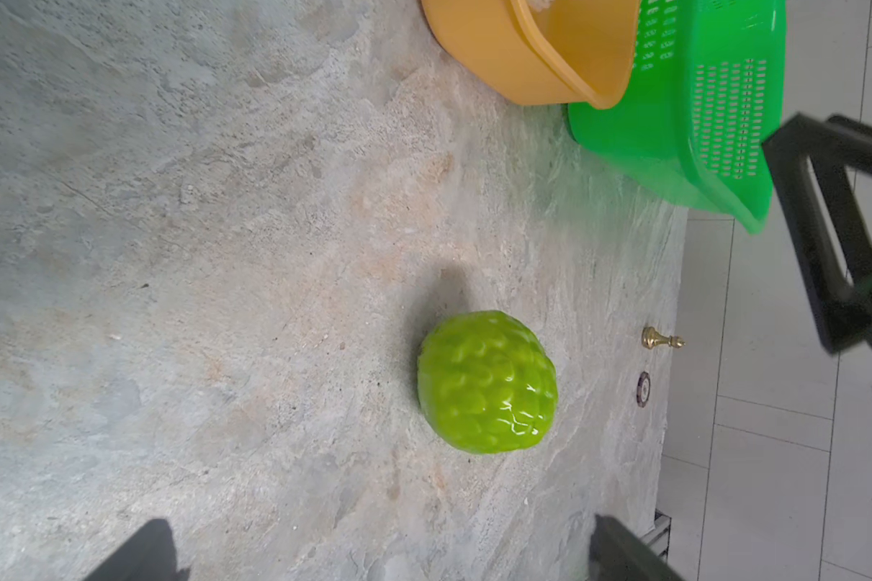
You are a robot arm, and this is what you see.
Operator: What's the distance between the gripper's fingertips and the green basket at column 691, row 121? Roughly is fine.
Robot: It's 314mm.
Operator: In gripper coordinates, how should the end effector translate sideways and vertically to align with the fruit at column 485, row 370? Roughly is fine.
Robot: You'd move 49mm right and 66mm down.
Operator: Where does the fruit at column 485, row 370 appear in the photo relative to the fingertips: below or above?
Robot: In the photo, the fruit at column 485, row 370 is above the fingertips.
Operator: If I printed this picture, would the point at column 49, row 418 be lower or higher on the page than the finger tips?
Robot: The point at column 49, row 418 is higher in the picture.
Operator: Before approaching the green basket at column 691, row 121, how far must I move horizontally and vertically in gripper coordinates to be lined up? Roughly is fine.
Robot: Shift 194mm right and 23mm up.
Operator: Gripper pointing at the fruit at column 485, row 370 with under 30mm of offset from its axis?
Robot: No.
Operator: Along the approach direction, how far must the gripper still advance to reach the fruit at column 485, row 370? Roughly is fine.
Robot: Roughly 127mm.
